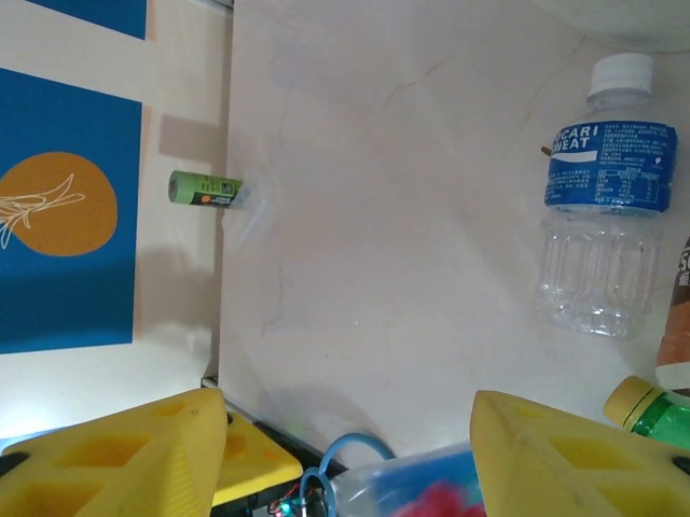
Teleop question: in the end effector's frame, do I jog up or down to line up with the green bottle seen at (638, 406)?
down
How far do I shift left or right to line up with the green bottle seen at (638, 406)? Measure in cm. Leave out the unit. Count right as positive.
+15.7
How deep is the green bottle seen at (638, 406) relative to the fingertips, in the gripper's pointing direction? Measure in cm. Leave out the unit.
9.9
